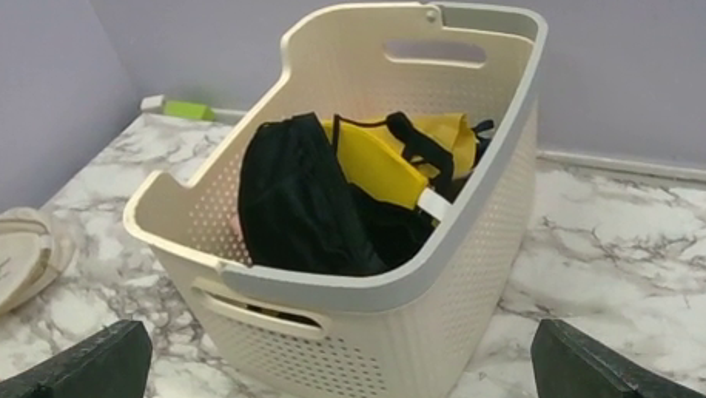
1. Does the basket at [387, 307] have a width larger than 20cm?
yes
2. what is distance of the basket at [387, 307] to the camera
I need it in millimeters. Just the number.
430
